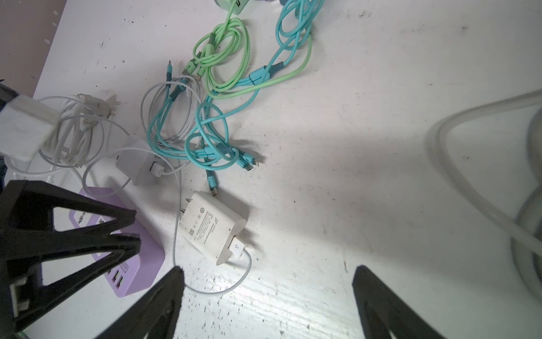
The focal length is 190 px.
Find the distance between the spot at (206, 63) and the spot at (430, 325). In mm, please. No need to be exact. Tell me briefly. About 319 millimeters.
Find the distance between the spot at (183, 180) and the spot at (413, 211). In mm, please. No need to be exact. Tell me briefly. About 244 millimeters.
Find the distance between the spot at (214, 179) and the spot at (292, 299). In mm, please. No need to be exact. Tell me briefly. About 139 millimeters.
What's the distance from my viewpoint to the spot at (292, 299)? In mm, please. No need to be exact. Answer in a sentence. I'd estimate 172 millimeters.
